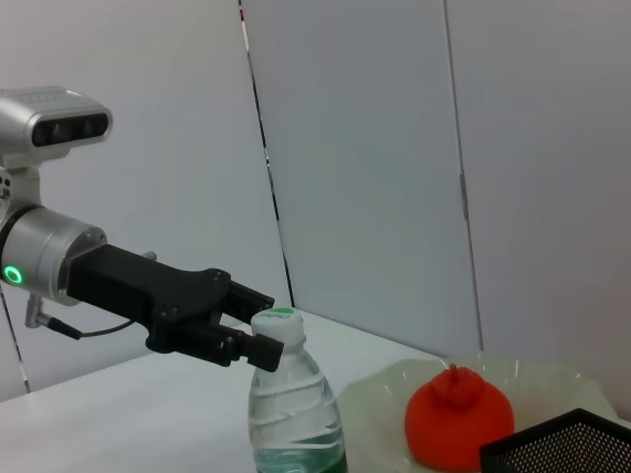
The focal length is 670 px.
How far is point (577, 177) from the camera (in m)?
0.563
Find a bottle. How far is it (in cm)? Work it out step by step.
Location: (293, 417)
Edge pixels: (250, 429), (338, 415)
Size in pixels = sqrt((338 - 250)**2 + (429 - 415)**2) = 89 px
Physical size ~ 5.8 cm
Depth = focal length * physical size / size in pixels = 670 * 5.8 / 89 = 43.7 cm
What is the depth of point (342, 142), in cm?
84.5
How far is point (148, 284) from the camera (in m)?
0.427
